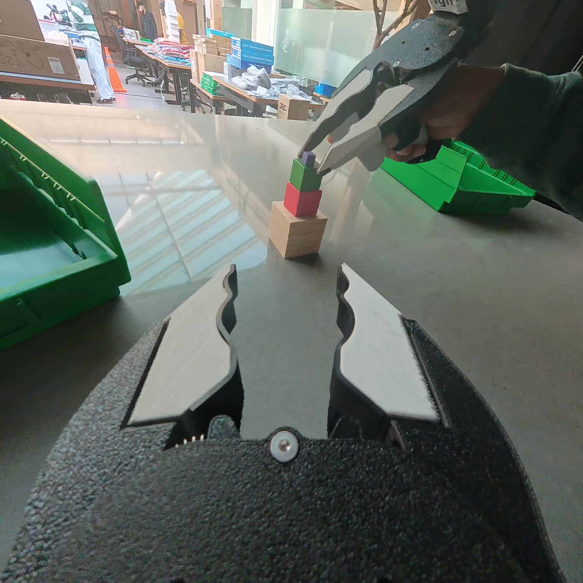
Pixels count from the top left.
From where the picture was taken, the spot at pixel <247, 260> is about 0.293 m away.
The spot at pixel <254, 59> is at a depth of 2.551 m.
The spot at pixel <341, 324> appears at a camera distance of 0.111 m.
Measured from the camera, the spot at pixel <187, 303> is 0.101 m away.
